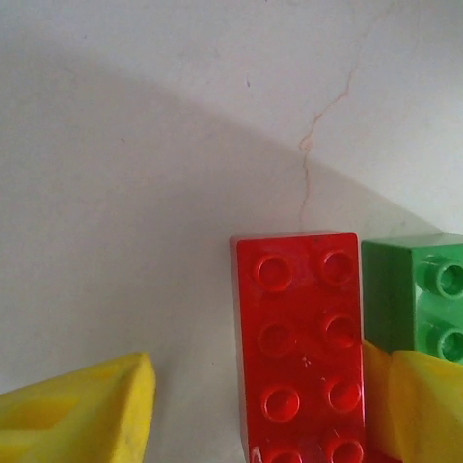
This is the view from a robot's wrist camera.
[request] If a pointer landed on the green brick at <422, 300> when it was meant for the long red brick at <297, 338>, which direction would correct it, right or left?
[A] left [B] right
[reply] A
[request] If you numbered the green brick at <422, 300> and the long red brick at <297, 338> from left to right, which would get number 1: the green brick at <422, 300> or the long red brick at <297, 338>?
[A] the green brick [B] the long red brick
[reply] B
